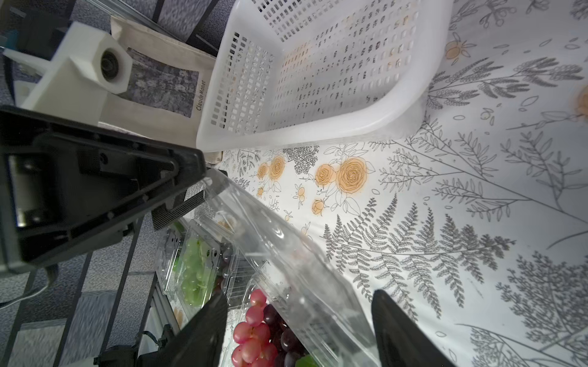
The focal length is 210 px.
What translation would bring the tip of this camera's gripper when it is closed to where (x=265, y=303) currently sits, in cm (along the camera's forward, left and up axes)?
(12.7, 3.4, -6.9)

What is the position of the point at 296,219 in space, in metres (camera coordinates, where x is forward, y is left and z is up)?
(0.282, -0.001, -0.044)

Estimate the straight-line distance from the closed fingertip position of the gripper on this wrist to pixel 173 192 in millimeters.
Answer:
84

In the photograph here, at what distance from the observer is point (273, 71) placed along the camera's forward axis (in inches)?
15.68

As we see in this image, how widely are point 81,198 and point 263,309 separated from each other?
0.18 m

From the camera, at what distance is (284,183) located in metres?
0.32

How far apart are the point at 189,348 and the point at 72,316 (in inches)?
32.47

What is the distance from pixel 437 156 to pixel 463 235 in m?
0.06

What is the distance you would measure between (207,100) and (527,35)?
1.232 ft

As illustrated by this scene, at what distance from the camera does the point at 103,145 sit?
4.05 inches

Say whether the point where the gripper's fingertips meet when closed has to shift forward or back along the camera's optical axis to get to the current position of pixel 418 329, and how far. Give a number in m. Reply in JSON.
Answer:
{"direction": "back", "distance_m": 0.024}

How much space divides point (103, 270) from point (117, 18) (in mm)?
648

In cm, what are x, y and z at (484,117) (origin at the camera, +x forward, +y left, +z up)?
(15.9, -14.6, 4.9)

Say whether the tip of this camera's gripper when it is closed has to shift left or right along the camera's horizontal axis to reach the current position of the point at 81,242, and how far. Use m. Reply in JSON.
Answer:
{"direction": "left", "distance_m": 0.098}

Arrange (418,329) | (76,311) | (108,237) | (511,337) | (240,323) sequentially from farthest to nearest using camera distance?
(76,311)
(240,323)
(511,337)
(108,237)
(418,329)

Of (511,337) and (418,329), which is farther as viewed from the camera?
(511,337)

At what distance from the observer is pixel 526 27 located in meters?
0.15

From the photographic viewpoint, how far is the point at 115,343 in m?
0.63

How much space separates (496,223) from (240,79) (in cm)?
38.4

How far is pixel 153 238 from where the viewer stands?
0.69 m

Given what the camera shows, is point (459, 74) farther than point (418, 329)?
Yes

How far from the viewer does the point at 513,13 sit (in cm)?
16.0

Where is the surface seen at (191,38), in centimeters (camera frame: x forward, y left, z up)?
(65.5, 33.4, 43.5)

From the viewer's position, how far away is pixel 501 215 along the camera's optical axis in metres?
0.14

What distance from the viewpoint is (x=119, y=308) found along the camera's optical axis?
63.5 centimetres

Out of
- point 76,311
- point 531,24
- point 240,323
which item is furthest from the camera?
point 76,311
